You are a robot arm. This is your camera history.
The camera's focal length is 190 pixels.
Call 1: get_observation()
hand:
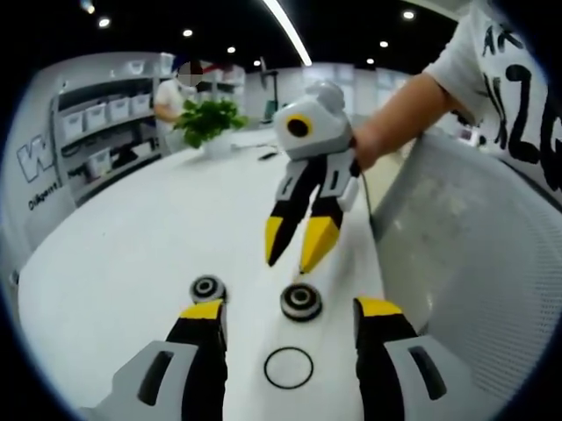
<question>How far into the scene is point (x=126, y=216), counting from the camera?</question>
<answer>Roughly 14.7 inches</answer>
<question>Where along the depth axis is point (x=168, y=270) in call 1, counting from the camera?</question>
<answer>Roughly 8.9 inches</answer>
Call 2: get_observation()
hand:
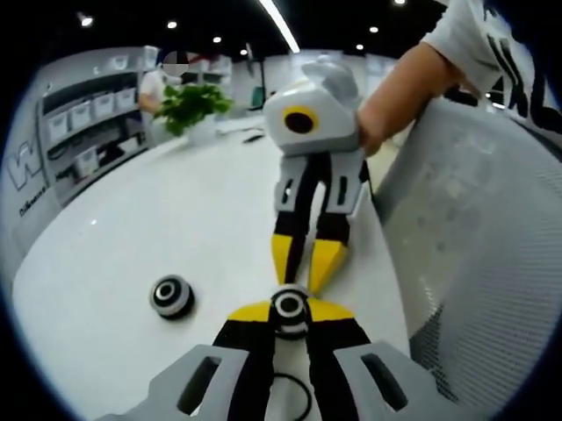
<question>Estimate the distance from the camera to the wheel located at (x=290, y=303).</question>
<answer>Roughly 5.0 inches</answer>
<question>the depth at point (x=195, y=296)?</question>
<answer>Roughly 5.8 inches</answer>
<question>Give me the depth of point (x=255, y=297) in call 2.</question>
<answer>Roughly 5.8 inches</answer>
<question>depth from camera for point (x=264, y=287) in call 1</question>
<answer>Roughly 8.2 inches</answer>
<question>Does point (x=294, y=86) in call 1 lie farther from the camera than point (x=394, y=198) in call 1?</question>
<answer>Yes</answer>
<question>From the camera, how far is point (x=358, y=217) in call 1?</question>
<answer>Roughly 13.0 inches</answer>
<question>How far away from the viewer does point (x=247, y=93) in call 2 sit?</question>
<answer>Roughly 168.2 inches</answer>
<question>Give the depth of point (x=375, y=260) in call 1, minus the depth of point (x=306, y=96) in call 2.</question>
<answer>4.7 inches</answer>
